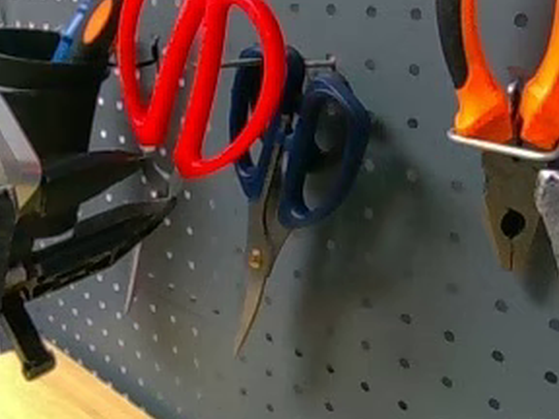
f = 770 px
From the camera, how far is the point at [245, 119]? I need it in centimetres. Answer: 37.7
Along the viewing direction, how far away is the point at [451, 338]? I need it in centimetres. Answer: 36.5
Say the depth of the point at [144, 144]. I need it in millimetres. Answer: 311
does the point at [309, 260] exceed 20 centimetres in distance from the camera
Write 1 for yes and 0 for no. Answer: 1
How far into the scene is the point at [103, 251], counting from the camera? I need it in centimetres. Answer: 34.4
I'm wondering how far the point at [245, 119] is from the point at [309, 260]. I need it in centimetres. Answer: 8.9
